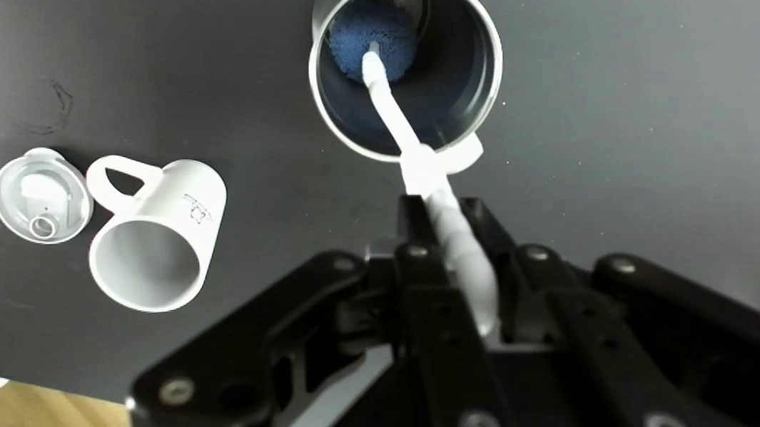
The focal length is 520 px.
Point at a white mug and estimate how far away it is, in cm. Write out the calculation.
Pixel: (199, 199)
Opposite edges: (149, 312), (157, 167)
Size in pixels = sqrt((157 - 149)^2 + (312 - 167)^2) = 145 px
Actual size ≈ 12.6 cm
Distance = focal length * actual size / size in pixels = 520 * 12.6 / 145 = 45.2 cm
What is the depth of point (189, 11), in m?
0.43
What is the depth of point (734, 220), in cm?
53.4
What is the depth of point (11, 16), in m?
0.43
